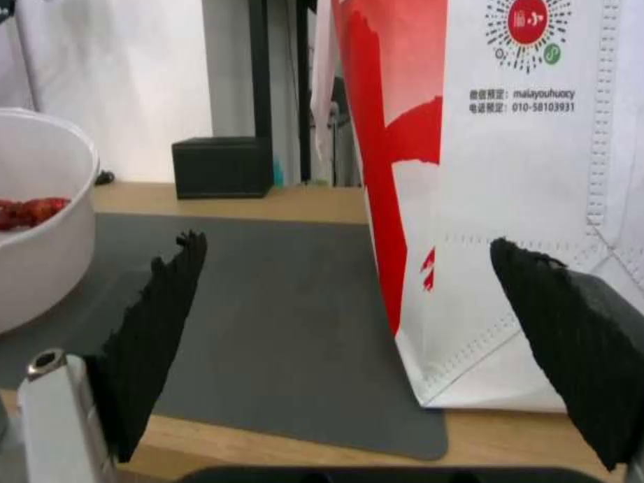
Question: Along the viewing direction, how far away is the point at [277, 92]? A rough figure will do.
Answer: 122 cm

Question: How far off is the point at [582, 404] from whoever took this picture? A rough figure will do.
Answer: 8 cm

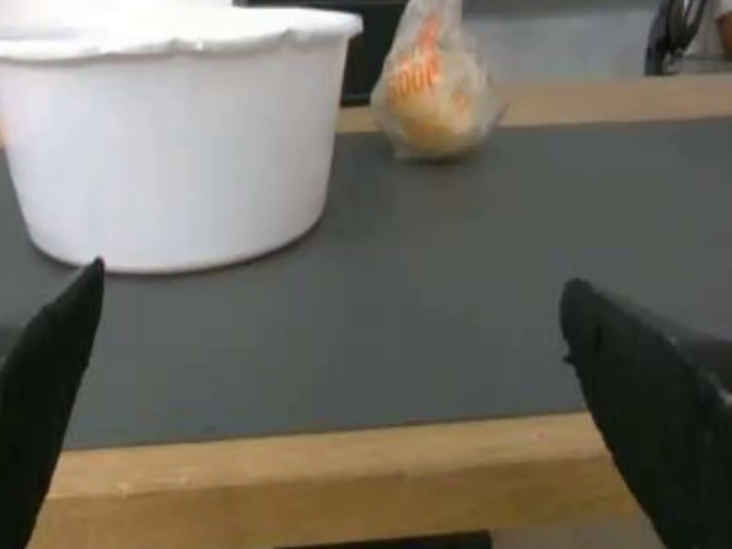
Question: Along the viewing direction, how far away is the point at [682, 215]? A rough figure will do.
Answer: 41 cm

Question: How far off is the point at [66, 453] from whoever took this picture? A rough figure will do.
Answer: 20 cm

